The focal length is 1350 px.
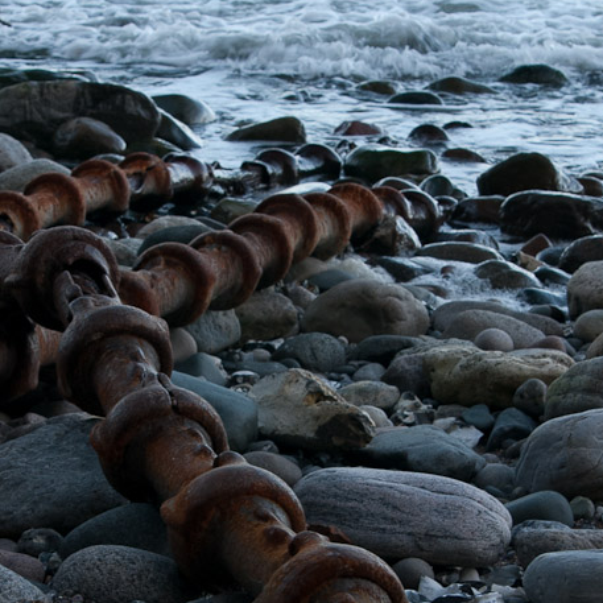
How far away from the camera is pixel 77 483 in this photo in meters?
3.61

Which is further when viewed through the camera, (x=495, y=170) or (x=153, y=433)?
(x=495, y=170)

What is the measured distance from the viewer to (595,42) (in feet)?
39.2

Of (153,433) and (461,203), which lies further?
(461,203)

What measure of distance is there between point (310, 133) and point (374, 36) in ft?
10.3

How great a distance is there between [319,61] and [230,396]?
25.1ft

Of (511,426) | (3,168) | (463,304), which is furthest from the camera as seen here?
(3,168)

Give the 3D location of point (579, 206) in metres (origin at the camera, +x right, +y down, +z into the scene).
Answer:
(1.46, -0.49, 7.27)

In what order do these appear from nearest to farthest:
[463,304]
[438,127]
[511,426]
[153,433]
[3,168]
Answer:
1. [153,433]
2. [511,426]
3. [463,304]
4. [3,168]
5. [438,127]

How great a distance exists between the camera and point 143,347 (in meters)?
3.71

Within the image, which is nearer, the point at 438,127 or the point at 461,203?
the point at 461,203

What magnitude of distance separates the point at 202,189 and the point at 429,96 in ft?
12.3

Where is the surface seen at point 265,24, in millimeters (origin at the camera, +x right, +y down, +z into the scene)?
(-325, -2451, 12307)

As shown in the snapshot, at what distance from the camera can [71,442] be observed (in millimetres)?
3777

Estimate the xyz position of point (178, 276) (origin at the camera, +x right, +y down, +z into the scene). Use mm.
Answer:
(-426, -85, 4687)

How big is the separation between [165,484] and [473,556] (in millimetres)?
879

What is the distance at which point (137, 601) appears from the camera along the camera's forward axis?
10.1 feet

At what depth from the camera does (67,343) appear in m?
3.66

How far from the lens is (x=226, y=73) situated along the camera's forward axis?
11133 mm

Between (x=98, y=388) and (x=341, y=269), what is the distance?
8.76 ft

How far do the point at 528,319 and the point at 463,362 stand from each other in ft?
3.01

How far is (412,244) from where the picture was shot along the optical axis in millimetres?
6846

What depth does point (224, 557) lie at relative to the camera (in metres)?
2.92
